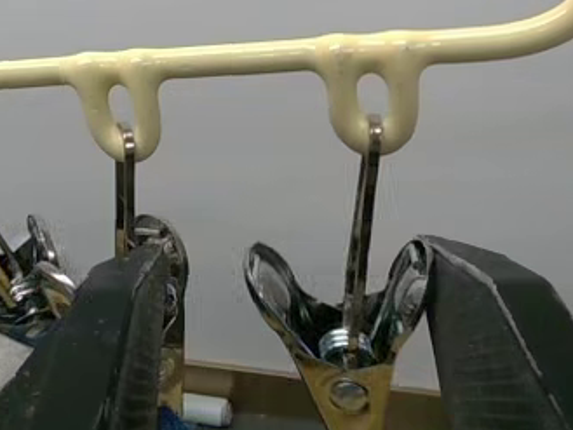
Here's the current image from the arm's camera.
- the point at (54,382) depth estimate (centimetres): 6.8
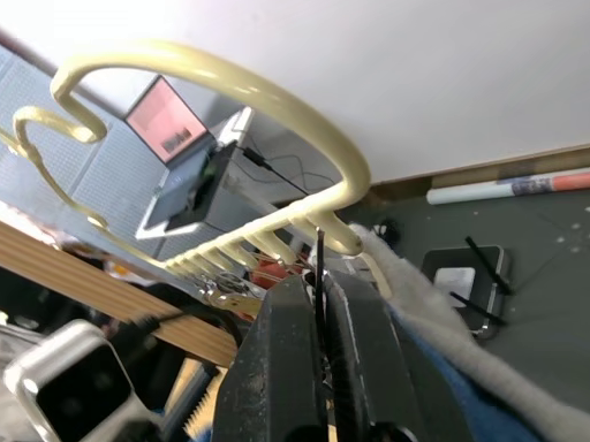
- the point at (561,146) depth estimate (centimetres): 111.1
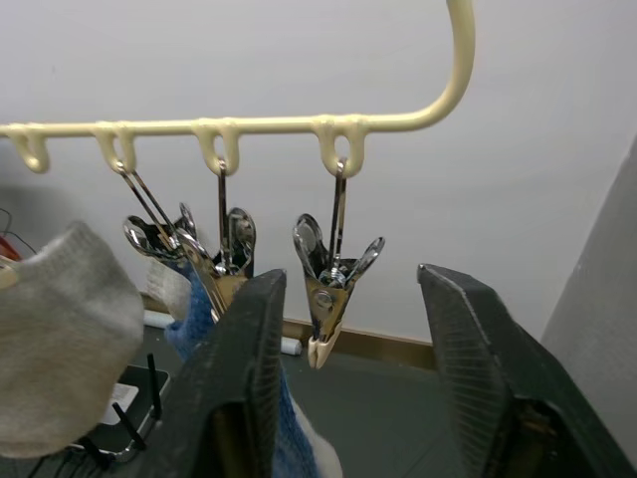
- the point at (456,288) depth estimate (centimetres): 8.2
